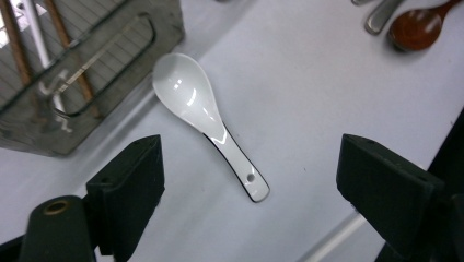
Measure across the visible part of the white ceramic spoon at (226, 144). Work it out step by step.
Actual size ≈ 13.6 cm
Opposite edges: (161, 58), (265, 196)
Size in pixels = sqrt((265 - 161)^2 + (196 - 58)^2) = 173 px
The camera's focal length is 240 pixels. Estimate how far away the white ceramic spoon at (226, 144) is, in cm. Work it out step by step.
Depth = focal length * actual size / size in pixels = 240 * 13.6 / 173 = 18.9 cm
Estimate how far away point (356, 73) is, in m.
0.223
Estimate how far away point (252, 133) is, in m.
0.202
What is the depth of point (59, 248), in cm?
4.8
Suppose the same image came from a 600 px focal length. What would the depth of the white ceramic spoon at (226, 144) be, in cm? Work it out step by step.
Depth = focal length * actual size / size in pixels = 600 * 13.6 / 173 = 47.2 cm
